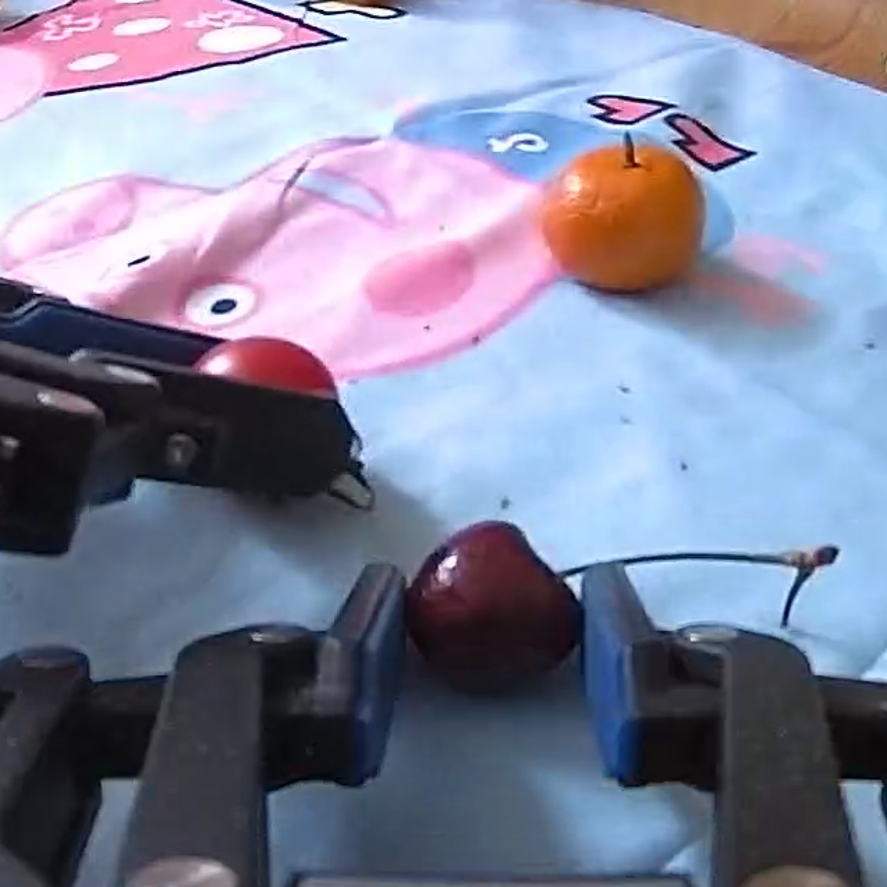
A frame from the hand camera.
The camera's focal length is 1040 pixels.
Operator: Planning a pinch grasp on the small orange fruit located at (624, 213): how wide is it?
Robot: About 41mm.
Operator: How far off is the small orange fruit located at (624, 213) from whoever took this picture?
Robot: About 252mm.
